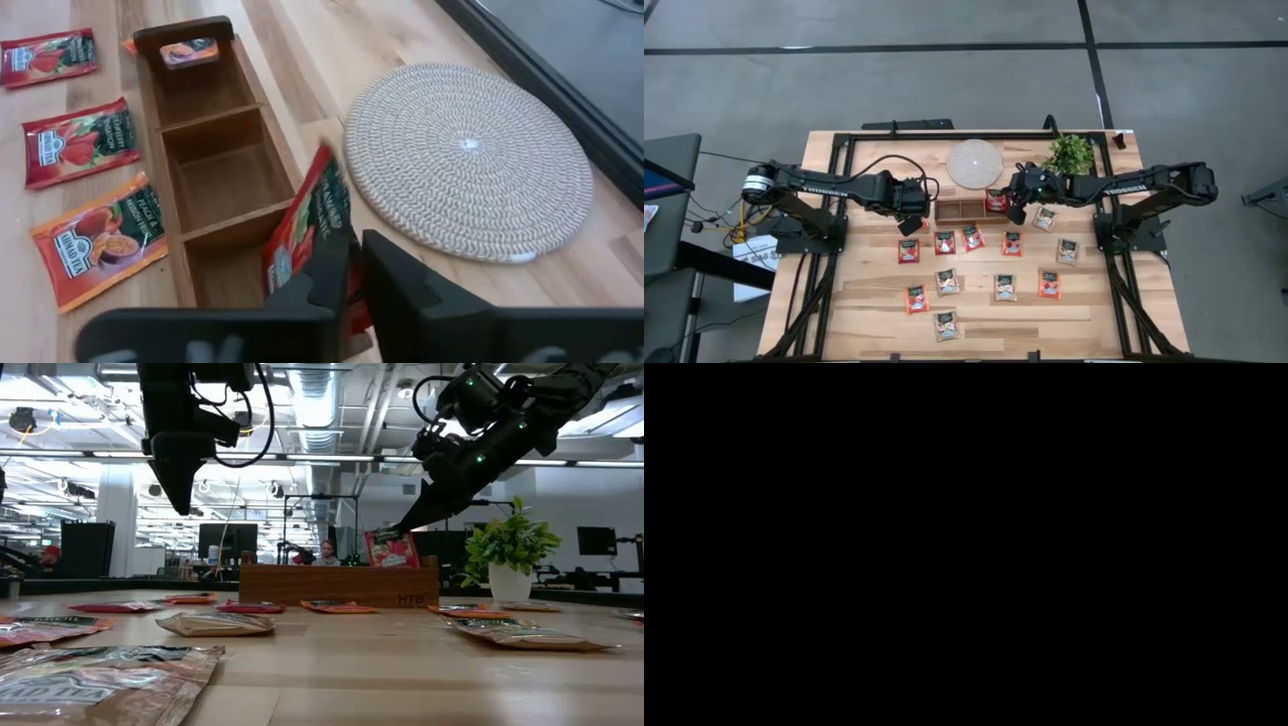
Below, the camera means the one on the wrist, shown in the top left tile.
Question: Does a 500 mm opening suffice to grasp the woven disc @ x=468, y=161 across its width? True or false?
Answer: True.

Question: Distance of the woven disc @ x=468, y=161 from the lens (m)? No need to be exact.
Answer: 0.26

